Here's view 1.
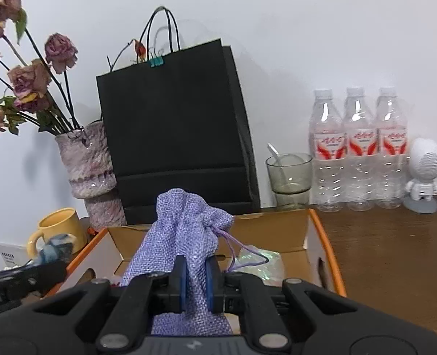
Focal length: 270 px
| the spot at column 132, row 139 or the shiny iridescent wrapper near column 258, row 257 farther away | spot at column 132, row 139 |
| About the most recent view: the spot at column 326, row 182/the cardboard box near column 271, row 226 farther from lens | spot at column 326, row 182 |
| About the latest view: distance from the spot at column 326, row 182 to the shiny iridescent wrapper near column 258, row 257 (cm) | 24.3 |
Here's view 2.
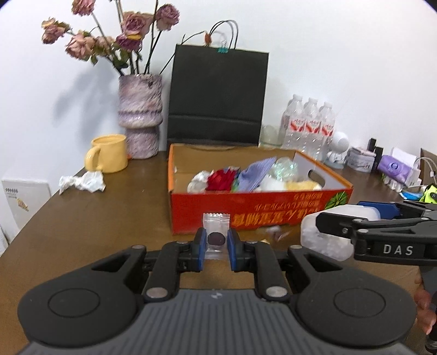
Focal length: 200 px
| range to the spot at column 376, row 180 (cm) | 59.8 |
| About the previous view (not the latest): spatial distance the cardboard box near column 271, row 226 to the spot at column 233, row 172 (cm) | 10.6 |
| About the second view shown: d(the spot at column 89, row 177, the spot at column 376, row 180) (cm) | 90.9 |
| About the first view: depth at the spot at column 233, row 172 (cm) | 42.8 |
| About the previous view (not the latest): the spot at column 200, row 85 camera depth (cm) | 39.8 |
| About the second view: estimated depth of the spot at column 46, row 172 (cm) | 64.2 |
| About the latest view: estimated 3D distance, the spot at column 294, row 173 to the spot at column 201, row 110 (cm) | 28.4 |
